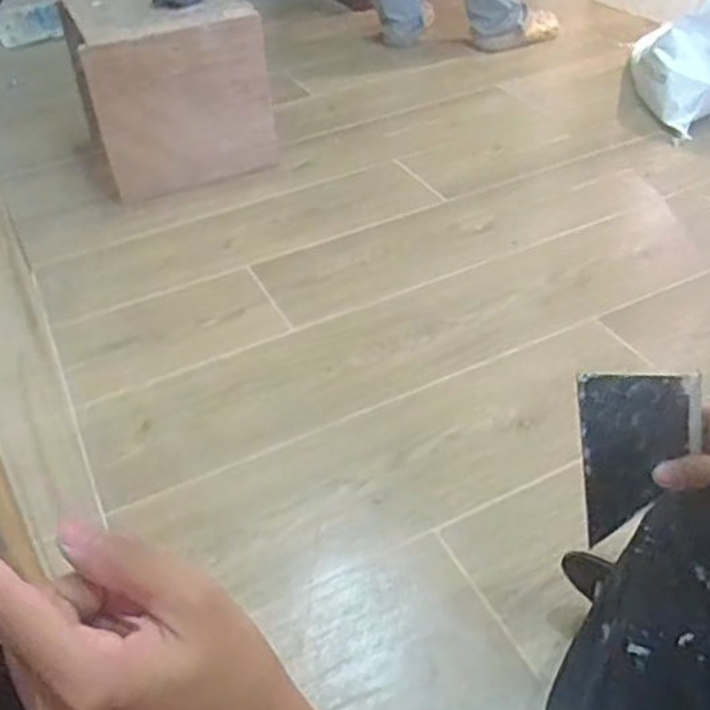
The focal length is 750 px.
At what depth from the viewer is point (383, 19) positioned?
210.0cm

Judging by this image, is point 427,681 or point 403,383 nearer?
point 427,681

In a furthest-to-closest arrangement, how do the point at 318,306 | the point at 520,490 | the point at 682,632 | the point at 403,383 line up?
1. the point at 318,306
2. the point at 403,383
3. the point at 520,490
4. the point at 682,632

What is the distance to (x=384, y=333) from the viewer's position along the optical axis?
3.633ft

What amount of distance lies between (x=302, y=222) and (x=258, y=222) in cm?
8.3

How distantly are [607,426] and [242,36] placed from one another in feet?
3.760

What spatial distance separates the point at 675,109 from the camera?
5.094ft

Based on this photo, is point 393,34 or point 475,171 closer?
point 475,171

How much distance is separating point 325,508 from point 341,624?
0.144m

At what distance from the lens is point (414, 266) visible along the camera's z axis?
50.14 inches

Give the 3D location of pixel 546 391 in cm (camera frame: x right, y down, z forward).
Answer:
(25.7, 4.8, 100.2)

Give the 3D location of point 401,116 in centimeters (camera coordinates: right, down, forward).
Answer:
(10.5, -53.5, 165.2)

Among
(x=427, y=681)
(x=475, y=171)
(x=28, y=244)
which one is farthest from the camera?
(x=475, y=171)

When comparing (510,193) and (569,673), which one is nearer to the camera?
(569,673)

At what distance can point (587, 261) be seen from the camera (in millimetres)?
1192

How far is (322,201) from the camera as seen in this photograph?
1415 mm

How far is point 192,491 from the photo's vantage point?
90.6 centimetres

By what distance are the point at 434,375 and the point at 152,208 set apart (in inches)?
28.56

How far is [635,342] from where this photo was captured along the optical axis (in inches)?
41.84

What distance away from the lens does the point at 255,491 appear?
2.962ft

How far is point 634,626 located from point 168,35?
46.94 inches

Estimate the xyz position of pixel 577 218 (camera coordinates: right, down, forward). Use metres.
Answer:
(0.394, -0.243, 1.315)

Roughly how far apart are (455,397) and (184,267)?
0.562m
